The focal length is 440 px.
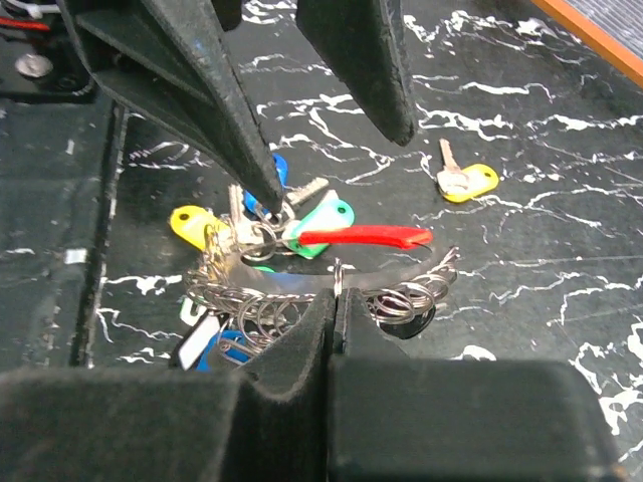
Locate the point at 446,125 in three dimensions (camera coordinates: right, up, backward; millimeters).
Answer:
(97, 89, -329)

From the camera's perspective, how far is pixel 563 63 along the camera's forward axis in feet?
1.261

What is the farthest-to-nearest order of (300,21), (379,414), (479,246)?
(479,246) > (300,21) > (379,414)

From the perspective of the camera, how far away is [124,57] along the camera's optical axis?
151 millimetres

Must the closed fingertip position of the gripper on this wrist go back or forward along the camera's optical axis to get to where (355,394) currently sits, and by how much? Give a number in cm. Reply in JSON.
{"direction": "back", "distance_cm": 11.7}

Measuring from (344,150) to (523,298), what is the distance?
15.6 centimetres

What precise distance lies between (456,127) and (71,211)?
26.7 centimetres

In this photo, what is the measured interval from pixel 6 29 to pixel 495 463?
1.320 ft

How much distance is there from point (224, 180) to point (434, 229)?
0.457 feet

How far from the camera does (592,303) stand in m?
0.265

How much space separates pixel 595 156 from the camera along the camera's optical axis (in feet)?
1.084

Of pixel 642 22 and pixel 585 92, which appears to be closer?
pixel 585 92

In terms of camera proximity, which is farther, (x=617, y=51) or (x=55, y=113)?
(x=617, y=51)

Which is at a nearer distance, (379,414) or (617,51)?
(379,414)

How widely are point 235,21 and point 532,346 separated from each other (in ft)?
0.756

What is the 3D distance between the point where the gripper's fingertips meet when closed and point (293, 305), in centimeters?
3.2

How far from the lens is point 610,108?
0.361 metres

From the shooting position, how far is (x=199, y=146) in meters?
0.148

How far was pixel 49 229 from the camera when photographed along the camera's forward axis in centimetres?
26.0

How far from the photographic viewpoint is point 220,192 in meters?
0.280

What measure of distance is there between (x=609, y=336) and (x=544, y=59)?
0.262 metres

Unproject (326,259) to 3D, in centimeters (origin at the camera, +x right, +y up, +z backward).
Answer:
(0.3, -1.1, -26.4)

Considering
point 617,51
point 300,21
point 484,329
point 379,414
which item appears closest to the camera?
point 379,414

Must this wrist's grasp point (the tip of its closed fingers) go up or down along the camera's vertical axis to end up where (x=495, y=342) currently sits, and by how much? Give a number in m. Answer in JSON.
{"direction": "down", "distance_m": 0.041}

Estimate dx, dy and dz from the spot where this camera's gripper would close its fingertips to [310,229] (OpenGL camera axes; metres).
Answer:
(-0.012, 0.026, -0.113)

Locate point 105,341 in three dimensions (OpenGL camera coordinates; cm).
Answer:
(-10.9, -5.1, -23.0)

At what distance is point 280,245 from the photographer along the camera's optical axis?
264mm
